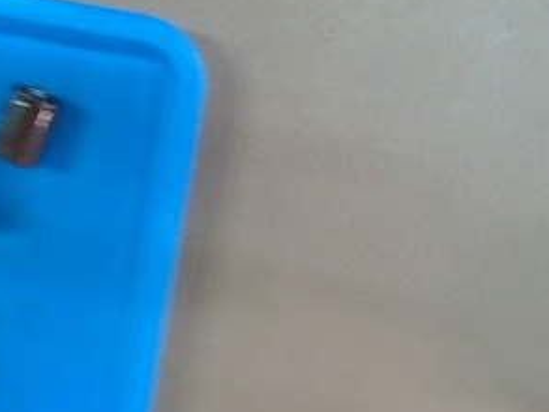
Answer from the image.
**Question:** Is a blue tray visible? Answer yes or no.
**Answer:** yes

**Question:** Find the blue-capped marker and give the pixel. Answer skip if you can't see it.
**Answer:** skip

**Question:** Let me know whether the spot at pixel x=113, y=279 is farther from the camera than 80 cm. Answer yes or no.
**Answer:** no

